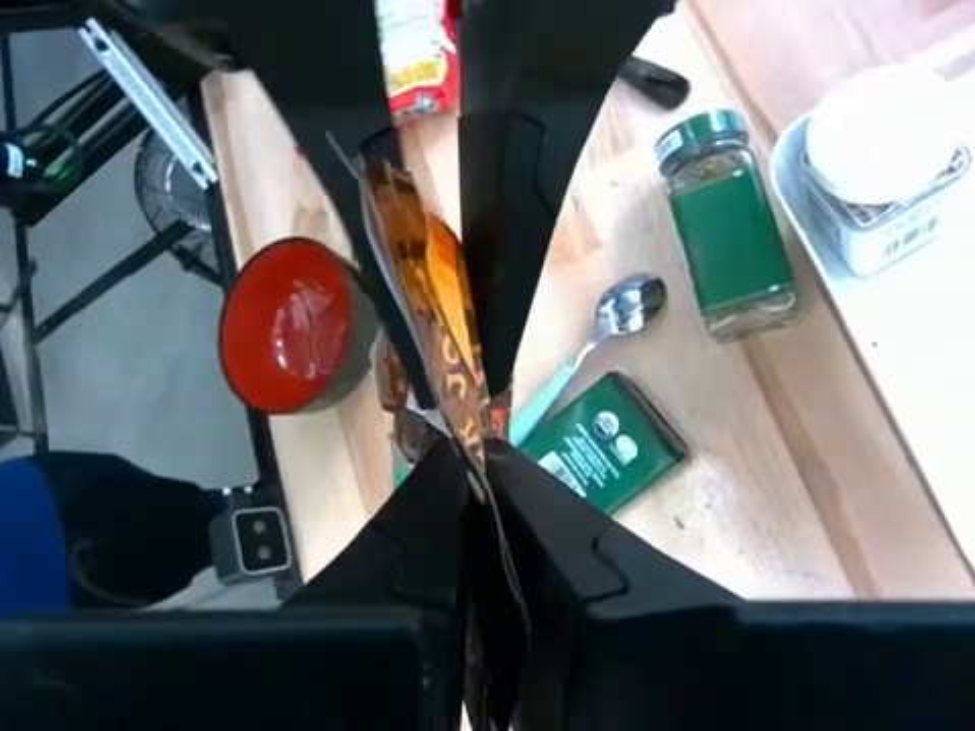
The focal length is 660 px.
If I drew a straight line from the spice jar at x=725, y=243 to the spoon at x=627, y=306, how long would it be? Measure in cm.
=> 6.6 centimeters
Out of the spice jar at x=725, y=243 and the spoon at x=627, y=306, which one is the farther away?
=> the spoon
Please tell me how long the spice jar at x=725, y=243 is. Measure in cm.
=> 11.1 centimeters
